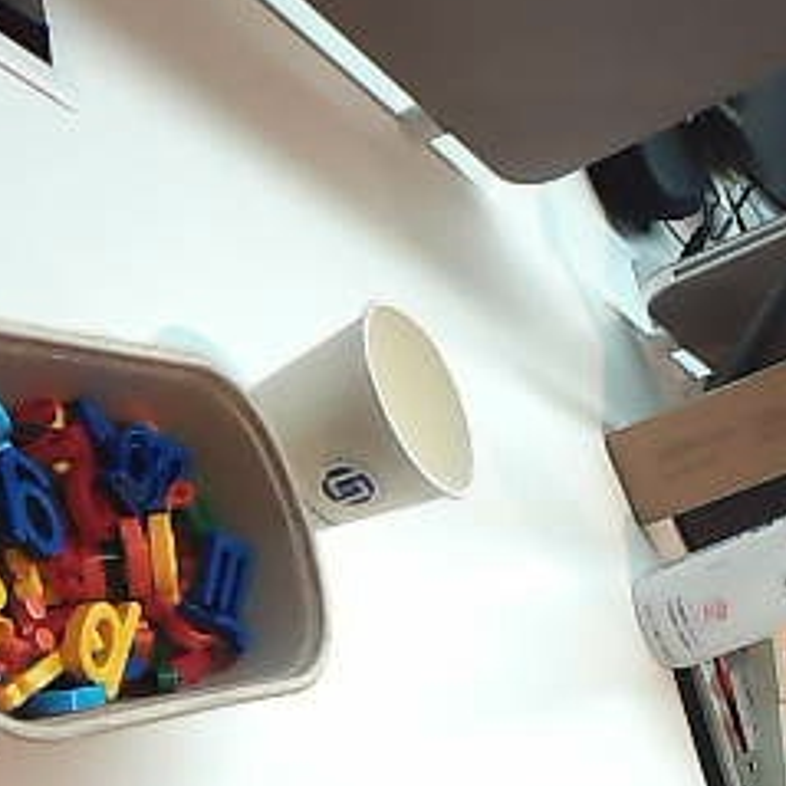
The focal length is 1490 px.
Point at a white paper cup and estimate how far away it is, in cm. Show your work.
Location: (369, 419)
Opposite edges: (328, 339), (410, 504)
Size in the image = √((410 - 328)² + (504 - 339)²) = 184 px
Actual size ≈ 6.3 cm
Distance from the camera = focal length × actual size / size in the image = 1490 × 6.3 / 184 = 51.0 cm
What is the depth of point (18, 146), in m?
0.514
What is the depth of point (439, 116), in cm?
85.7
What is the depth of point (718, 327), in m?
1.165
